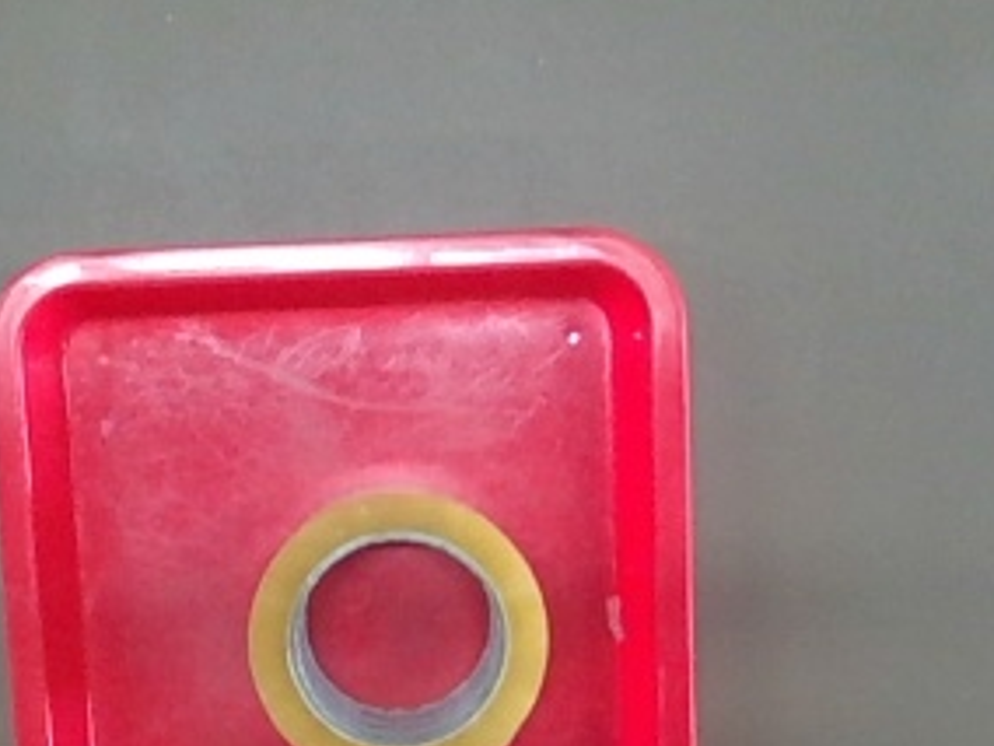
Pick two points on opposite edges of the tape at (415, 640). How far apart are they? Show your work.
Real size ≈ 11.1 cm
Opposite edges: (250, 640), (547, 640)
Size in pixels = 547 - 250 = 297 px
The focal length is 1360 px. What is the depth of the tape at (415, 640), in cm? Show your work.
Depth = focal length × real size / size in pixels = 1360 × 11.1 / 297 = 50.8 cm
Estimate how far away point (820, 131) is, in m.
0.532
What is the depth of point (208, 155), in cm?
53.2
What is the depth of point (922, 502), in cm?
55.0
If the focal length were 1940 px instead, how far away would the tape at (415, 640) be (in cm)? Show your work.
Depth = focal length × real size / size in pixels = 1940 × 11.1 / 297 = 72.5 cm
